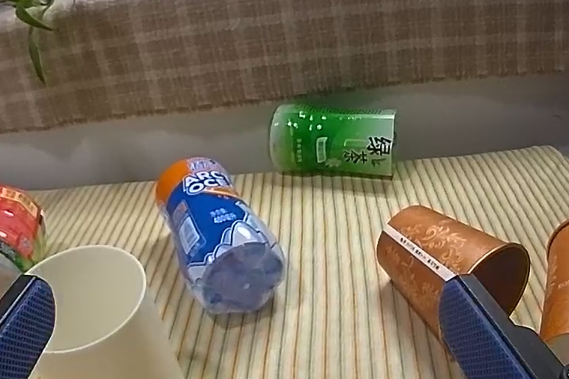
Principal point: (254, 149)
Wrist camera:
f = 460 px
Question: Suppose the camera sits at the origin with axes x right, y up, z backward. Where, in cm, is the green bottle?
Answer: [5.6, 0.6, -41.7]

